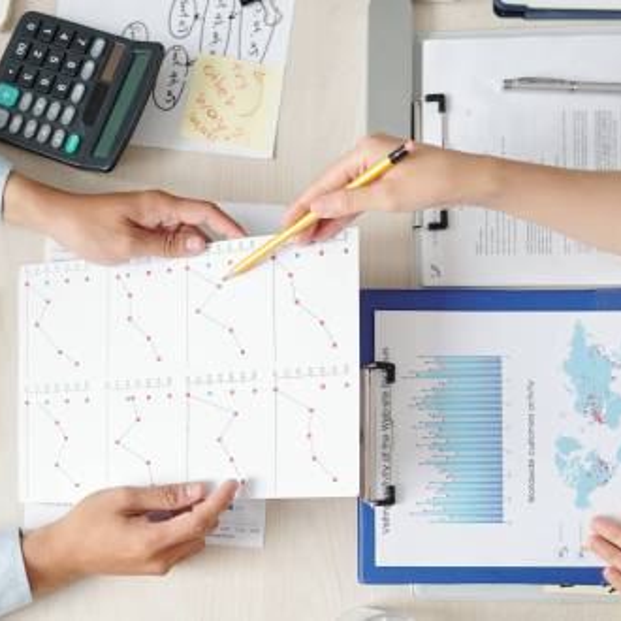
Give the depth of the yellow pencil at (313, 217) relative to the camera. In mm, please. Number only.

1286

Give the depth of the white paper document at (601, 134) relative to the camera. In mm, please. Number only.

1375

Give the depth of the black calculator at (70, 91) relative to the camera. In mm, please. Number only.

1392

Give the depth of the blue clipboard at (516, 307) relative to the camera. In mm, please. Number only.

1363

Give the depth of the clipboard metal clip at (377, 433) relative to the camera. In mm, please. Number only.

1361

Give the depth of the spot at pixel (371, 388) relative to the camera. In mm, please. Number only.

1358

